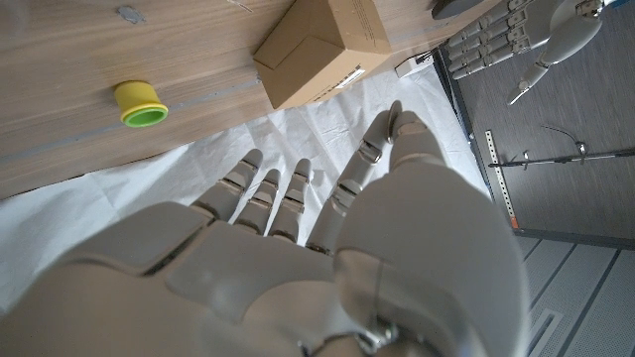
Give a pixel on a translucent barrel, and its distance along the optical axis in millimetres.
not found
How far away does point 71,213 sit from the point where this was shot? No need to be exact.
497 mm
